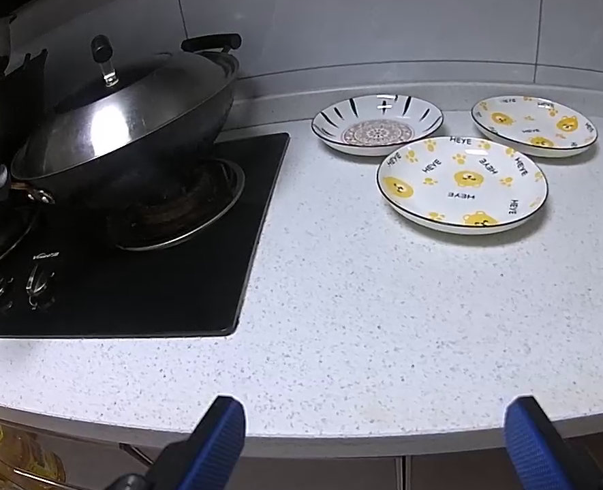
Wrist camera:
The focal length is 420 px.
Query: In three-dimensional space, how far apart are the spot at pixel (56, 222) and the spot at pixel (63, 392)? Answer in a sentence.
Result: A string stretched from the spot at pixel (56, 222) to the spot at pixel (63, 392) would measure 36 centimetres.
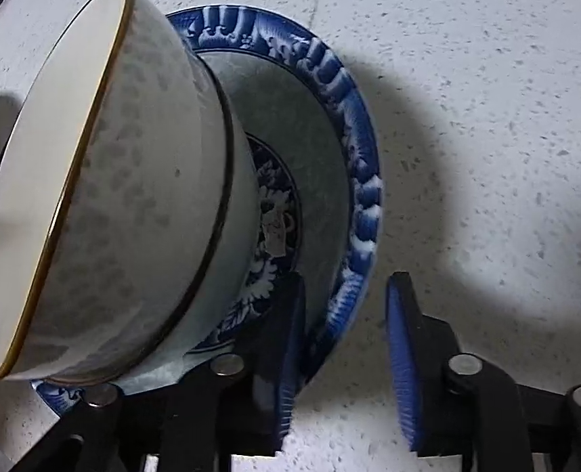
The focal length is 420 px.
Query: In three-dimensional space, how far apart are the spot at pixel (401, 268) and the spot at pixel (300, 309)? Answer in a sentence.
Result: A string stretched from the spot at pixel (401, 268) to the spot at pixel (300, 309) would measure 6 centimetres.
